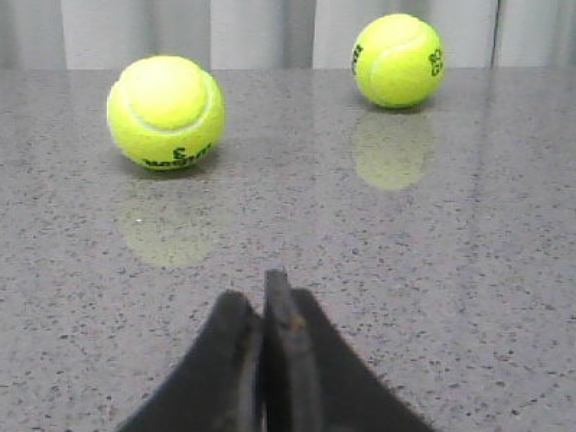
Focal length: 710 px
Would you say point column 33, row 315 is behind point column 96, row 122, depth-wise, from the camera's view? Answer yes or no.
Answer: no
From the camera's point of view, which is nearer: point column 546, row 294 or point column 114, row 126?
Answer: point column 546, row 294
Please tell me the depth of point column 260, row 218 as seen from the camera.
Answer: 14.7 inches
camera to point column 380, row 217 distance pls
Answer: 14.6 inches
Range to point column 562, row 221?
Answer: 14.3 inches
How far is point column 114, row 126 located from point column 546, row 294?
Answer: 9.7 inches
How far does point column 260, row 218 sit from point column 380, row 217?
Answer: 2.5 inches
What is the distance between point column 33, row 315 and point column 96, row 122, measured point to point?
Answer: 10.6 inches
